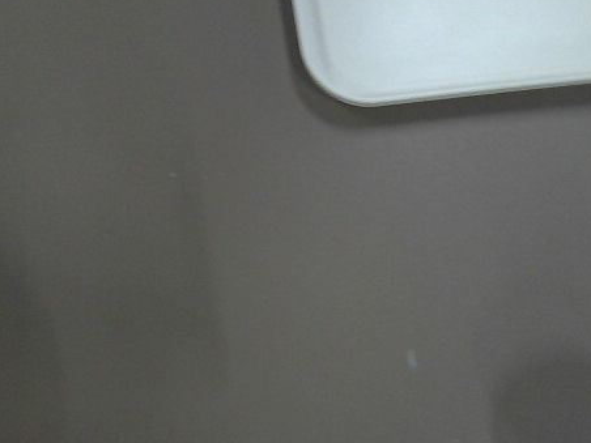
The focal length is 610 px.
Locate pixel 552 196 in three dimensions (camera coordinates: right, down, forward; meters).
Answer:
(0.136, -0.013, 0.324)

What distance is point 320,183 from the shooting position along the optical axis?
0.319 m

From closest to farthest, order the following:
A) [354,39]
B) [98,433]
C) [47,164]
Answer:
[98,433] < [47,164] < [354,39]

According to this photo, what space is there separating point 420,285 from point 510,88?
0.117 metres

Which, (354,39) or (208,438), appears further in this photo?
(354,39)

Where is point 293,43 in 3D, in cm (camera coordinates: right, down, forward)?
(-0.1, -9.6, 33.7)

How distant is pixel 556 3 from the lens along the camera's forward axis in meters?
0.350

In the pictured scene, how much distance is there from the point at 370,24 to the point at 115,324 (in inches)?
8.25

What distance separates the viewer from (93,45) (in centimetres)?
33.2

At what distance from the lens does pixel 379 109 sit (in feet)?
1.086

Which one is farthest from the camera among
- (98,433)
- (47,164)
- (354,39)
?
(354,39)

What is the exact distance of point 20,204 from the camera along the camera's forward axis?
30.9cm

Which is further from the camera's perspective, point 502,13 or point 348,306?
point 502,13

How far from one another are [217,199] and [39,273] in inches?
3.78

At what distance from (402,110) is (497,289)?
10.7 cm

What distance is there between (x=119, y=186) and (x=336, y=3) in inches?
6.09

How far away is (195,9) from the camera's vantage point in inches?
13.34

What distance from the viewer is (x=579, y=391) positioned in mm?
300

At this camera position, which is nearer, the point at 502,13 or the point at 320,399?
the point at 320,399

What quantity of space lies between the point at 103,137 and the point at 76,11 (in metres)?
0.074

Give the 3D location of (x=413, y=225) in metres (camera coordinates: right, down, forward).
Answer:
(0.061, 0.002, 0.316)

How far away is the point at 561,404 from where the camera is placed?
0.298m

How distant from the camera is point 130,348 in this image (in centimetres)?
29.5
